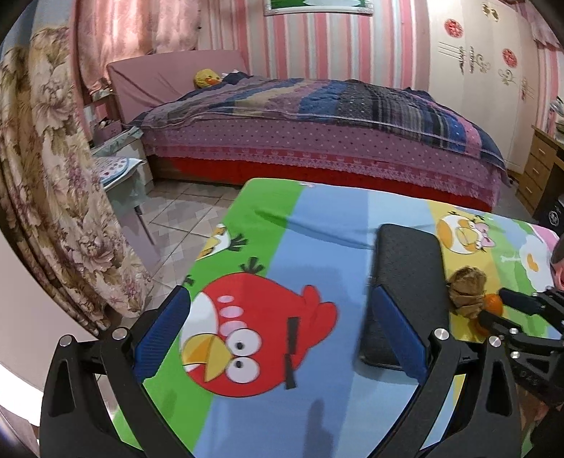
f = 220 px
- Could you check if the tablecloth seen at (315, 219) is closer to the camera than 40 centimeters?
A) Yes
B) No
- A) Yes
- Checking: how far is the black case seen at (406, 269) from my camera right now?
A) 18.5 centimeters
B) 26.2 centimeters
- A) 18.5 centimeters
- i need the depth for the crumpled brown paper seen at (465, 291)
A) 27.0 centimeters
B) 50.8 centimeters
C) 95.7 centimeters
D) 14.4 centimeters
- D) 14.4 centimeters
- Distance from the black case seen at (406, 269) to the crumpled brown paper seen at (465, 291)?
A) 6.6 centimeters
B) 13.5 centimeters
C) 9.4 centimeters
- A) 6.6 centimeters
- is the surface at (242, 322) nearer to camera compared to the bed seen at (315, 139)
A) No
B) Yes
- B) Yes
